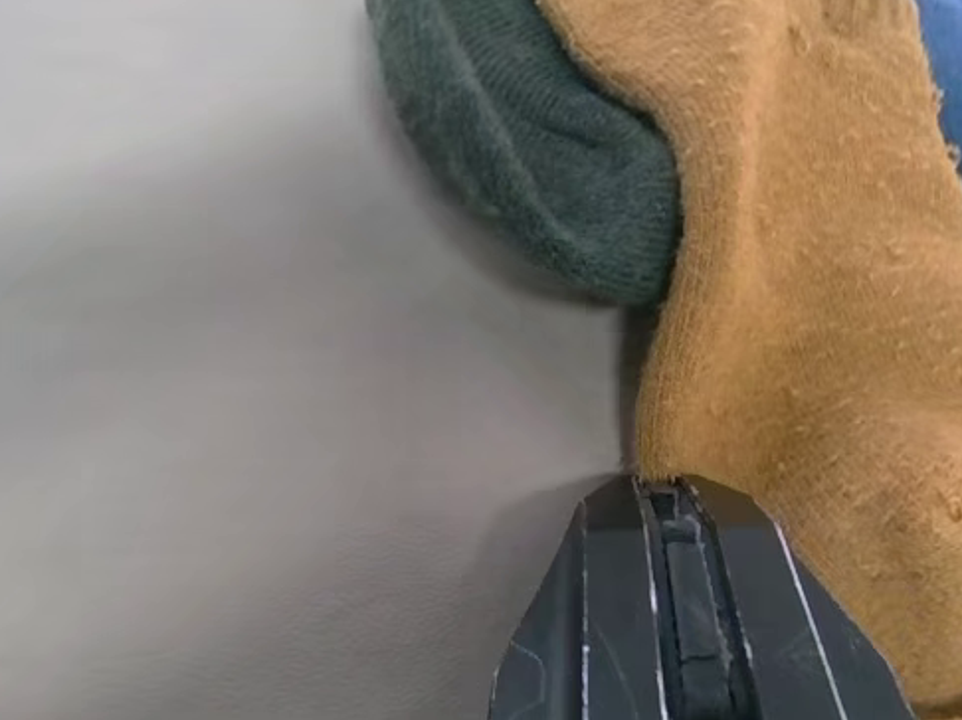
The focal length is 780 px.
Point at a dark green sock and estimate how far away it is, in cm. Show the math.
Position in the image: (541, 155)
Edges: (448, 183), (584, 77)
Size in the image = √((584 - 448)² + (183 - 77)²) = 172 px
Real size ≈ 2.5 cm
Depth = focal length × real size / size in the image = 780 × 2.5 / 172 = 11.3 cm
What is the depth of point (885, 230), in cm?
12.0
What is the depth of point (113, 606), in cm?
7.6
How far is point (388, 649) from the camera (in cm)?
8.6
